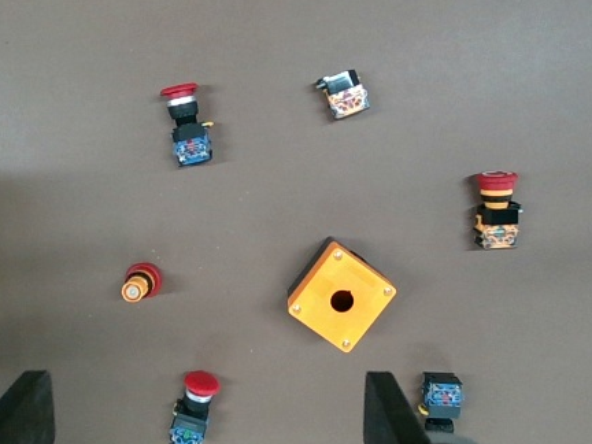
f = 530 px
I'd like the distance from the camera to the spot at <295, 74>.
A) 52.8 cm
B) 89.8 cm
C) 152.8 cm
A
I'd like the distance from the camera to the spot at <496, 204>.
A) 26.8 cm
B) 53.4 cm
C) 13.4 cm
B
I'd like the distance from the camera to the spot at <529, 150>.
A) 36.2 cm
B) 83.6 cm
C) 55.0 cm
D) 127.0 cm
C
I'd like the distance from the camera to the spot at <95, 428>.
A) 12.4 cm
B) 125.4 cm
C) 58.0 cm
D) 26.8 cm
C
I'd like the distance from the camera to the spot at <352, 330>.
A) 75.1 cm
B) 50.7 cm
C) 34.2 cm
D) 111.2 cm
B
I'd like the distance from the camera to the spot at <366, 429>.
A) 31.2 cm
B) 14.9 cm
B
